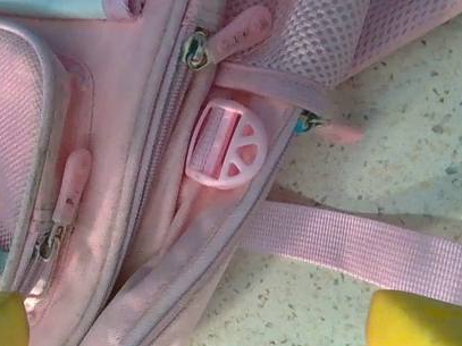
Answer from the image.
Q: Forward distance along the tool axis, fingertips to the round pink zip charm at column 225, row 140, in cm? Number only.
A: 8.2
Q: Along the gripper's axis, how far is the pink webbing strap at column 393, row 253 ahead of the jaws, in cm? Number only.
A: 7.9
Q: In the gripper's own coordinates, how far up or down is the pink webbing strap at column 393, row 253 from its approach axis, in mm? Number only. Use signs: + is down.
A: +49
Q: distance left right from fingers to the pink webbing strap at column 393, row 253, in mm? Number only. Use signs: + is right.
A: +83
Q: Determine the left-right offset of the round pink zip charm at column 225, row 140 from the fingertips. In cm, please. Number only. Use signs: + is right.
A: +1.1
